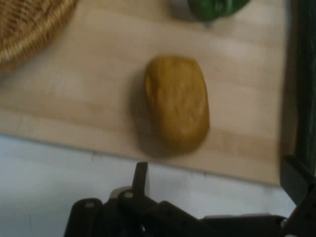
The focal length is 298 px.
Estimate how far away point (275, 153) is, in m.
0.309
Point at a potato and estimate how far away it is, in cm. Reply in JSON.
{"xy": [177, 103], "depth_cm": 25.7}
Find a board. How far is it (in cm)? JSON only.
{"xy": [74, 98], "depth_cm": 30.2}
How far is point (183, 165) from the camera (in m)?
0.298
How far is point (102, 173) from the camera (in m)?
0.296
